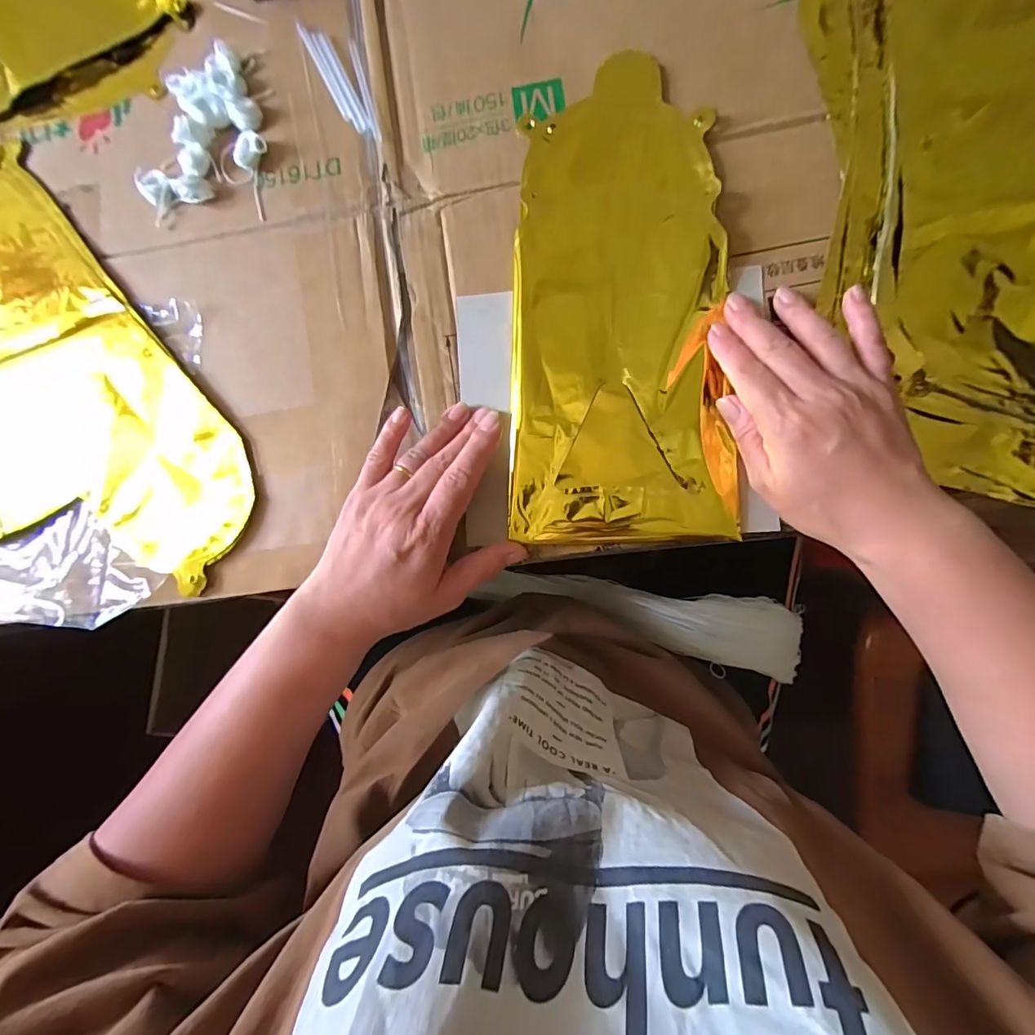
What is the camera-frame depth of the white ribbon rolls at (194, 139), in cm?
33.4
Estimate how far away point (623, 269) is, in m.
0.296
